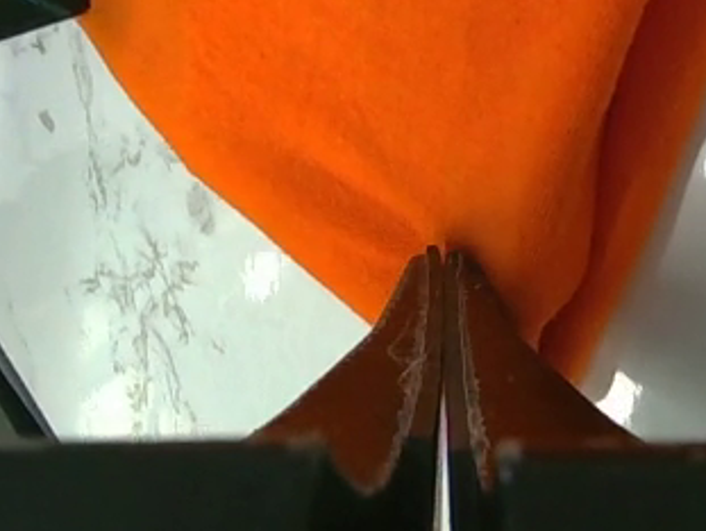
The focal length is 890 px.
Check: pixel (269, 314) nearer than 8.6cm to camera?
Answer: no
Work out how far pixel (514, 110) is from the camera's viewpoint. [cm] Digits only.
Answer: 12.6
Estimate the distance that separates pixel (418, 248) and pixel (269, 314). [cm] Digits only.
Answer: 6.8
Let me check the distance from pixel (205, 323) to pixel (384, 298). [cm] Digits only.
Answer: 8.5
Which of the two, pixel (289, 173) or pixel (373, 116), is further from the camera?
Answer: pixel (289, 173)
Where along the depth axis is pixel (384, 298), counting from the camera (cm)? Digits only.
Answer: 17.1
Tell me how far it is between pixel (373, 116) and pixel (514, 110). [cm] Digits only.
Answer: 3.3
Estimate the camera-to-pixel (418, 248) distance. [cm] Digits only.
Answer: 15.6
